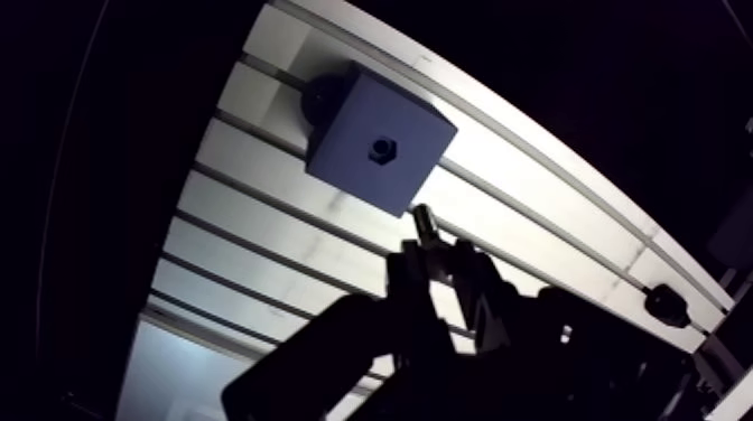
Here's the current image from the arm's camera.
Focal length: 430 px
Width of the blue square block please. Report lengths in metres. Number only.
0.076
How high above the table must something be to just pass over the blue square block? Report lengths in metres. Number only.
0.071
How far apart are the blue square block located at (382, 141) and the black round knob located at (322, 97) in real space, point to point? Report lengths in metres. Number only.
0.068
